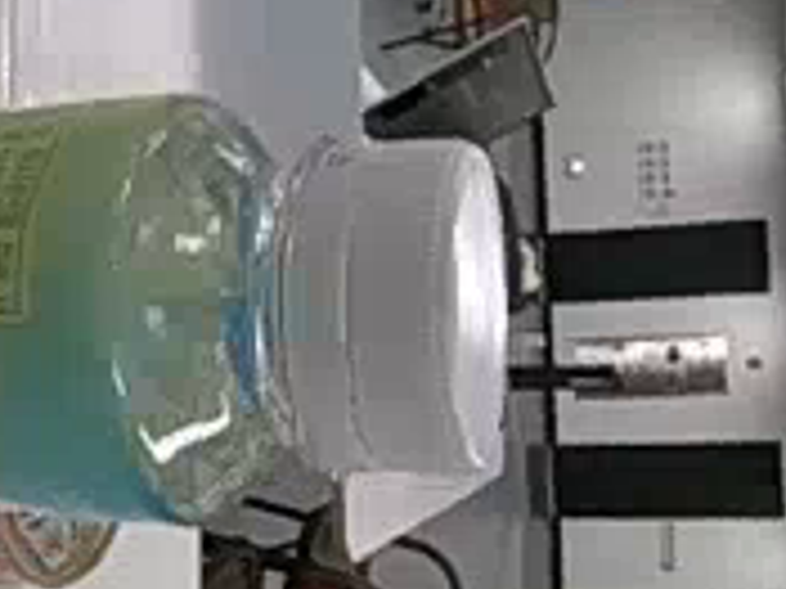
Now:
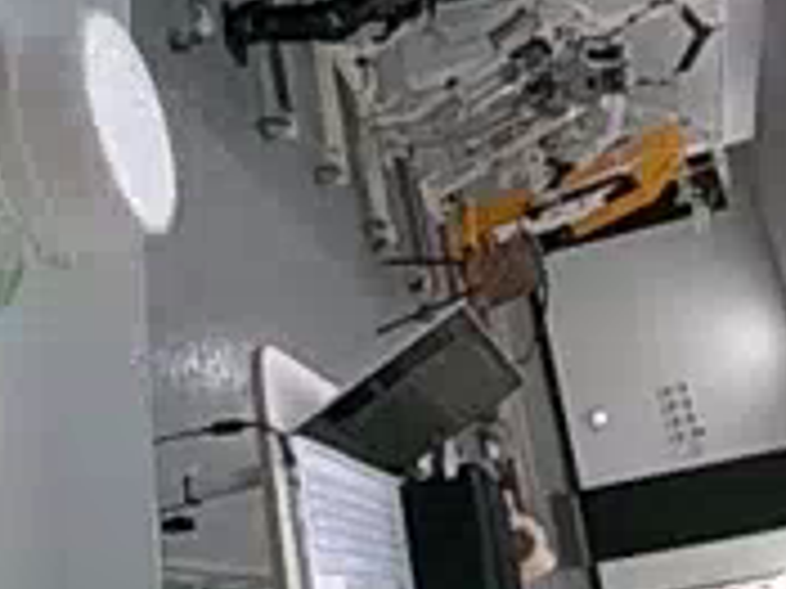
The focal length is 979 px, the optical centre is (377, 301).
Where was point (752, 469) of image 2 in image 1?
[714, 235]
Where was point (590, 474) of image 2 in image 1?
[559, 219]
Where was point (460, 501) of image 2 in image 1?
hidden
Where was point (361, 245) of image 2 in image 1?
out of view
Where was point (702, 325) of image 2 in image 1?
[698, 88]
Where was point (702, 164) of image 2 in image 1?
out of view
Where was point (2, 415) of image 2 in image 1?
[226, 40]
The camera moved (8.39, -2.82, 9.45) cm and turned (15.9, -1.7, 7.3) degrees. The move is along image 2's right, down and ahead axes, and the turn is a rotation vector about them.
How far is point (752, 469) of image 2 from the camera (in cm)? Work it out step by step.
Same point in image 1: (714, 235)
Lens distortion: small
Corrected for the turn = (714, 235) rotated by (-15.9, 1.7, -7.3) degrees = (758, 464)
Parallax in x = 758 − 752 = 6 px, too small to triangulate
Estimated depth ≈ 645.4 cm
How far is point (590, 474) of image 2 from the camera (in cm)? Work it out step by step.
Same point in image 1: (559, 219)
Lens distortion: small
Corrected for the turn = (559, 219) rotated by (-15.9, 1.7, -7.3) degrees = (597, 468)
Parallax in x = 597 − 590 = 7 px, too small to triangulate
Estimated depth ≈ 656.2 cm
